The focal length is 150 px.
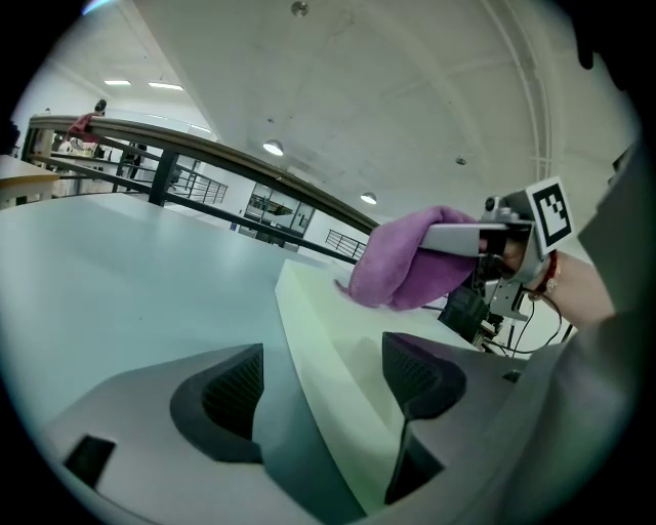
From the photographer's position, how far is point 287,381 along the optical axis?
0.414ft

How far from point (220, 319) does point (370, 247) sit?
191mm

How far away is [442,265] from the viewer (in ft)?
0.512

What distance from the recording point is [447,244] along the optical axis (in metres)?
0.135

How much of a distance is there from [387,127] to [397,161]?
1.044 m

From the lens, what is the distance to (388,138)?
2870mm

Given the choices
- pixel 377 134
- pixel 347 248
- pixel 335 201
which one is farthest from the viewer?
pixel 347 248

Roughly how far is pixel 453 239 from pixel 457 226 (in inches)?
0.56

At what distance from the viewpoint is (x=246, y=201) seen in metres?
6.194

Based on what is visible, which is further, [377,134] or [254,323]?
[377,134]

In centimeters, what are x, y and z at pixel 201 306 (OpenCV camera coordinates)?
(-15.0, 5.0, 14.9)

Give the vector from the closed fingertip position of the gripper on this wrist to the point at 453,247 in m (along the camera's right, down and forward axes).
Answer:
(0.120, -0.070, 0.022)

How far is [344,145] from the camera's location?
3.616m

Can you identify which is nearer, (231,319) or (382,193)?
(231,319)

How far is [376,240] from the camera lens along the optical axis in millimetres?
167

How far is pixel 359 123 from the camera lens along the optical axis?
108.52 inches

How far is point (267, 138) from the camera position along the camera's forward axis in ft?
13.181

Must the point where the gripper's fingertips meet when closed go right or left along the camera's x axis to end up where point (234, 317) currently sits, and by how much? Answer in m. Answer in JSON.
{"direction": "left", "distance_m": 0.122}

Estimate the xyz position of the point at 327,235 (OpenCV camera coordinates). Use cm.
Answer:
(-3.4, -140.6, 745.8)

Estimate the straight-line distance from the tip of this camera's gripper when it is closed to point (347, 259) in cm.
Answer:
74.0

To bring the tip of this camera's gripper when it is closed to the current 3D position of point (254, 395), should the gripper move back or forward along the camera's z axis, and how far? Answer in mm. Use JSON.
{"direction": "back", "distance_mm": 45}

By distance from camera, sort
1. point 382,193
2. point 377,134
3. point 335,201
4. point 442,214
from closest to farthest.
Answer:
point 442,214 → point 335,201 → point 377,134 → point 382,193

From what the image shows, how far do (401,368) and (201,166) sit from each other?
19.516 ft

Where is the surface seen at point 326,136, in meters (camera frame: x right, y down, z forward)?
(-0.046, -3.464, 3.502)

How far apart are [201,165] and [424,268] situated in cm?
593.9

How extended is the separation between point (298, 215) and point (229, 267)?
7.428 meters

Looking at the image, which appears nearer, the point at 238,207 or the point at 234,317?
the point at 234,317
